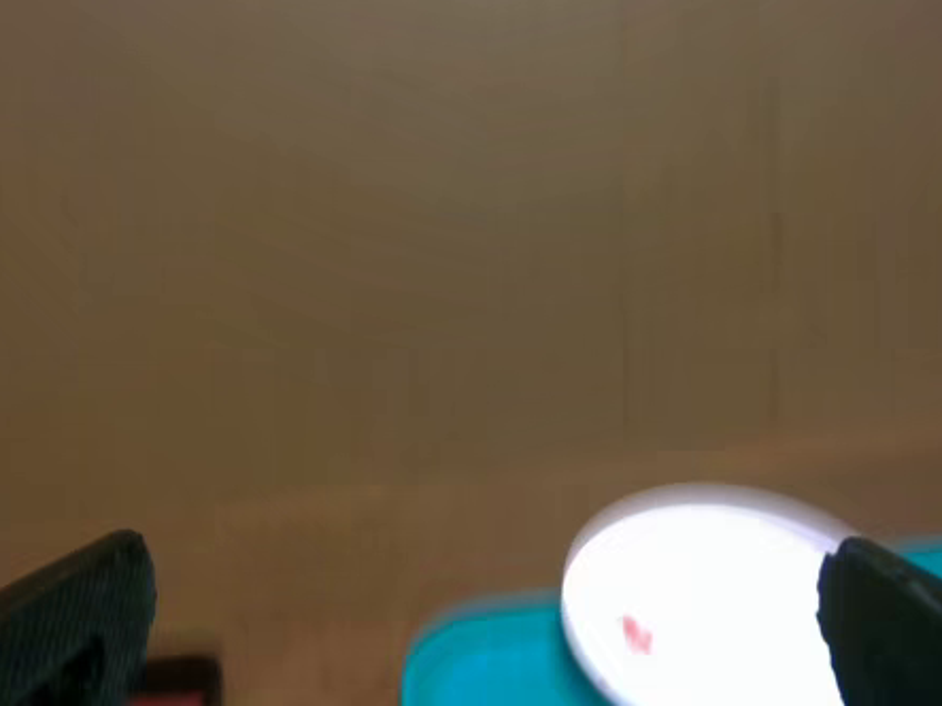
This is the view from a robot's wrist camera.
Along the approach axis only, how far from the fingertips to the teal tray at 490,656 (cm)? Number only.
20.7
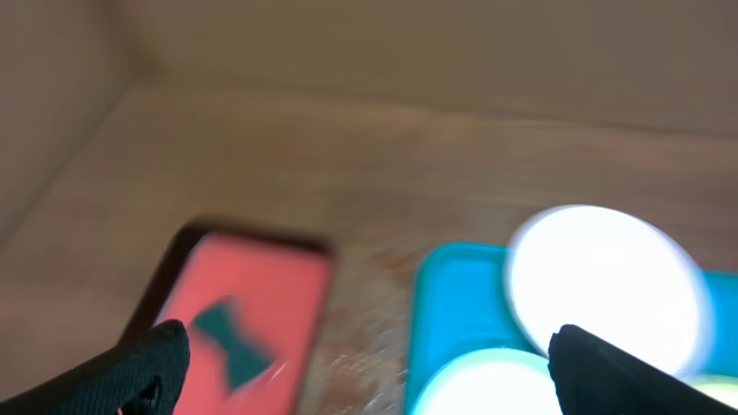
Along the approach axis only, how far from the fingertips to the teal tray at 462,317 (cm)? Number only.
23.2
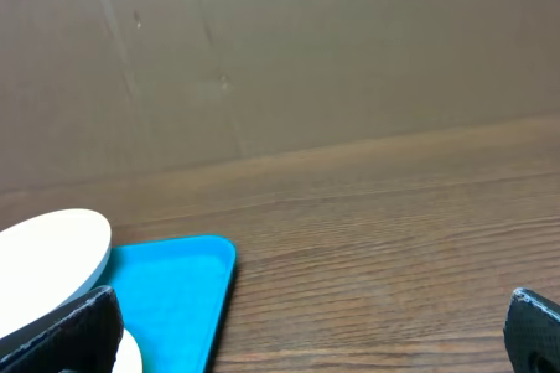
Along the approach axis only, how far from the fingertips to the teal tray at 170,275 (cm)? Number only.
25.1
